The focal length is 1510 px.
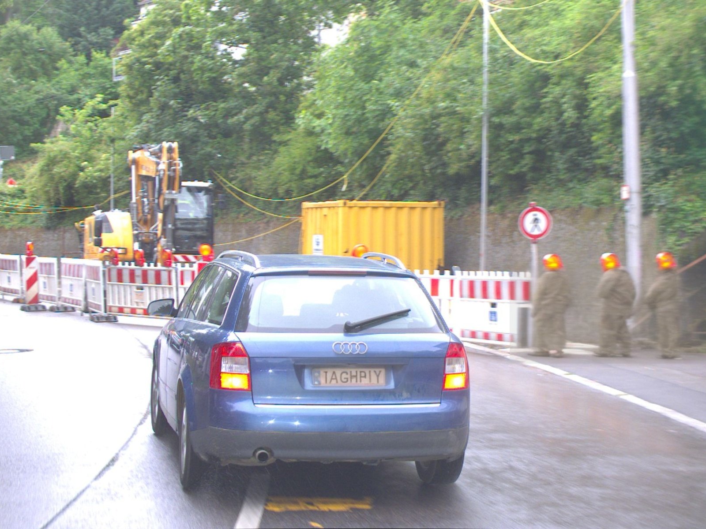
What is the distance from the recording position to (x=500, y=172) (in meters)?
28.0

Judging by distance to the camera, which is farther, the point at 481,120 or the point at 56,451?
the point at 481,120

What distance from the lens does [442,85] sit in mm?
30549

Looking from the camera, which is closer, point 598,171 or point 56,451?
point 56,451

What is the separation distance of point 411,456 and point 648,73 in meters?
14.5

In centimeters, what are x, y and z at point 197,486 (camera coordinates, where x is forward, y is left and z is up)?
(832, 86, -122)

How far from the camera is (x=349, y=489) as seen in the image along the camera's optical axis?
919 cm

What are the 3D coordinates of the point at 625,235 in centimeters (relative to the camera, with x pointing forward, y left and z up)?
(2365, -425, 45)

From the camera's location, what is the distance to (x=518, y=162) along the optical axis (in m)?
28.3

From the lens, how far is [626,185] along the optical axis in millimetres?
24863

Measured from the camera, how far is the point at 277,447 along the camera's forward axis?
7978 millimetres

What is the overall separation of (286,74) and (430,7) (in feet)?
17.3

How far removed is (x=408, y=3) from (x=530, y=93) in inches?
499

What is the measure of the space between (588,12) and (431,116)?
627cm

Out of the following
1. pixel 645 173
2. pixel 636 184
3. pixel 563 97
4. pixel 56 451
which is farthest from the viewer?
pixel 563 97

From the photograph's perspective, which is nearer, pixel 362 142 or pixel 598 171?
pixel 598 171

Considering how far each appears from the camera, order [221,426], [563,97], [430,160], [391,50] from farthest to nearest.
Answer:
[391,50]
[430,160]
[563,97]
[221,426]

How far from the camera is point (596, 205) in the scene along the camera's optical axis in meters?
25.0

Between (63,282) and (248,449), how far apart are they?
2502cm

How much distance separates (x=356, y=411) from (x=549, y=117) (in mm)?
19146

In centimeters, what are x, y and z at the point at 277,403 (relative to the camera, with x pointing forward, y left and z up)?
(797, 40, -73)

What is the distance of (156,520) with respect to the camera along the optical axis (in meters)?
8.24

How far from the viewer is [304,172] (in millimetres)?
40852
